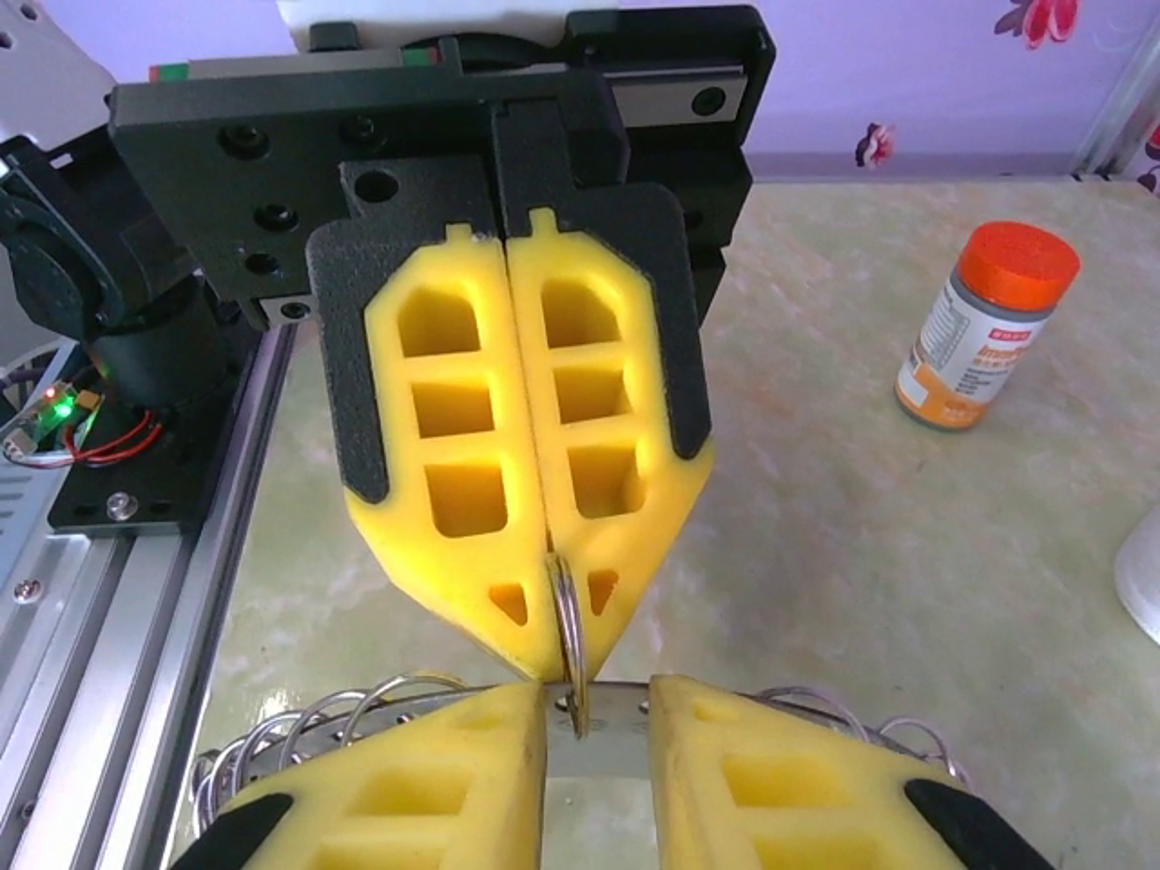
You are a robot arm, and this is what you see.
How long is the pill bottle (mm)? Answer: 116
Could a parallel gripper set to 75 mm close around the pill bottle? Answer: yep
Give me the depth of the pill bottle. In mm, please. Answer: 334
